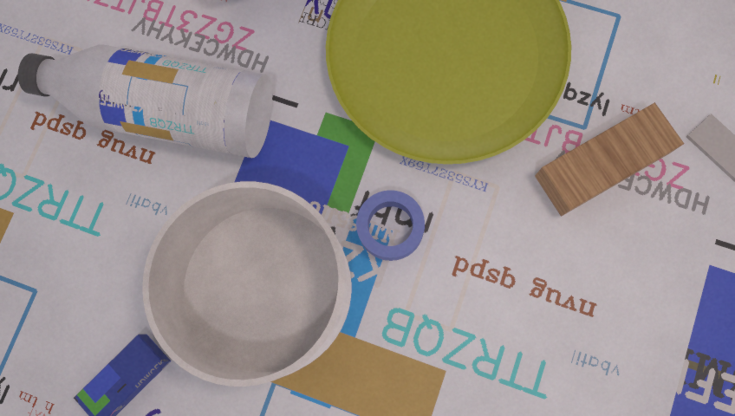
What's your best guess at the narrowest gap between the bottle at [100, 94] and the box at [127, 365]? about 13.8 cm
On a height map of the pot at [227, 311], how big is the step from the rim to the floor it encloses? about 6.3 cm
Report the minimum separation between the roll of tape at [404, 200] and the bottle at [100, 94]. about 8.6 cm
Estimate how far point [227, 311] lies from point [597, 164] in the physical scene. about 28.0 cm
